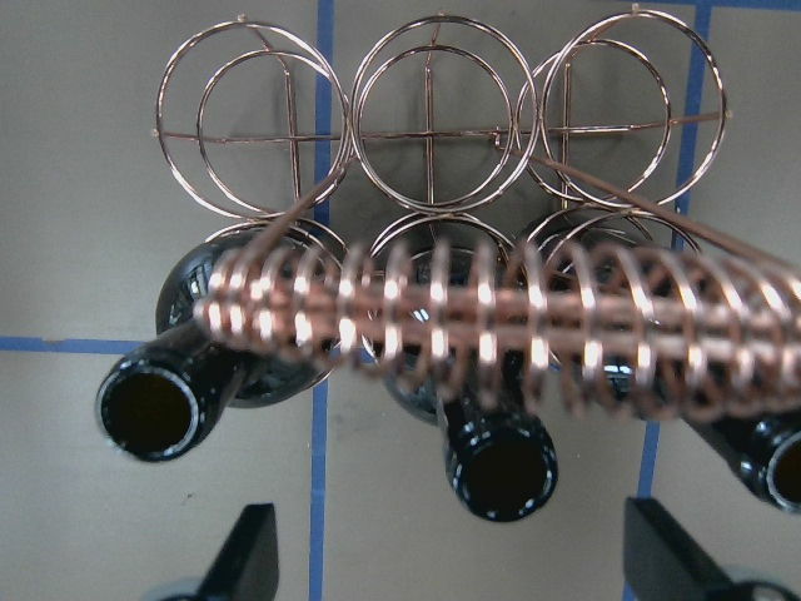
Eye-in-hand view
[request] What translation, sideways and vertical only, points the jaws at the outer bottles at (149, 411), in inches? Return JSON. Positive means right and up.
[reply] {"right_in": -2.8, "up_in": 1.4}
